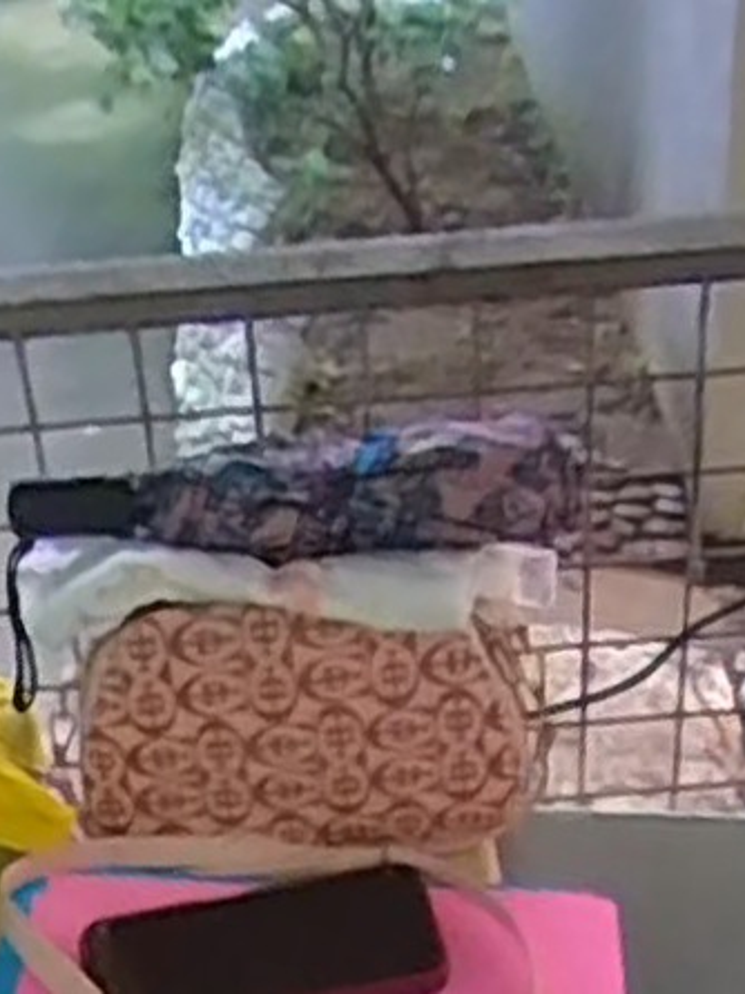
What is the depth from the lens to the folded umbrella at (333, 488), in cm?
75.6
